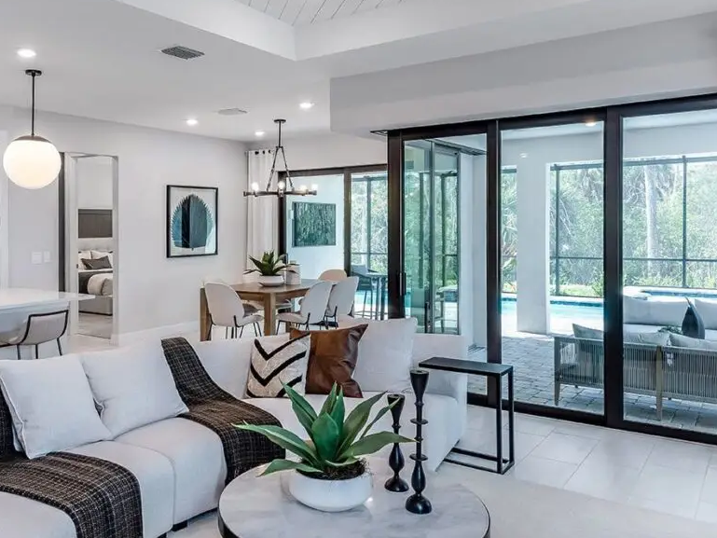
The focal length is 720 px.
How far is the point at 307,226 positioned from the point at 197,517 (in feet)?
23.3

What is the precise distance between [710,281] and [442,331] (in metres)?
1.94

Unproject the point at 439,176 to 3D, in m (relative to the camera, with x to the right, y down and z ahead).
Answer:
(0.61, -0.73, 6.01)

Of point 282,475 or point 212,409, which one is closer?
point 282,475

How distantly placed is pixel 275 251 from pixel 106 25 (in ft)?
19.4

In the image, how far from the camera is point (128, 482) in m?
2.74

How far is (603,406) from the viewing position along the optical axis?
5.34m

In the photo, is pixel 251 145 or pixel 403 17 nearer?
pixel 403 17

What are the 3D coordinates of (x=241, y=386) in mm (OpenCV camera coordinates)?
(-700, 690, 4134)

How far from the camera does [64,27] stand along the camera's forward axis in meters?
4.19

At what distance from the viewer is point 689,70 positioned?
469 cm

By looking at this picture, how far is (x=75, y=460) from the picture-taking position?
285 centimetres

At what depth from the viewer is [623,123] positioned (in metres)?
5.21

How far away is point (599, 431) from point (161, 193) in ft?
18.7

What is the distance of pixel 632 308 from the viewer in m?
5.21

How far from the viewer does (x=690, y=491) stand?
13.4ft

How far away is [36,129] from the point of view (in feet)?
23.5

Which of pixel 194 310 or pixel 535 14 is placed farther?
pixel 194 310

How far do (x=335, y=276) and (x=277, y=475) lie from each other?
5622 millimetres

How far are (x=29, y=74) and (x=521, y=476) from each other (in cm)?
459

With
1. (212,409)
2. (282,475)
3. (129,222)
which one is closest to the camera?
(282,475)

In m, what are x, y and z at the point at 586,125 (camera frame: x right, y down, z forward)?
(1.54, -0.99, 5.34)

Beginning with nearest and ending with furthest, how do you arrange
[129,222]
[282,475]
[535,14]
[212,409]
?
[282,475] < [212,409] < [535,14] < [129,222]
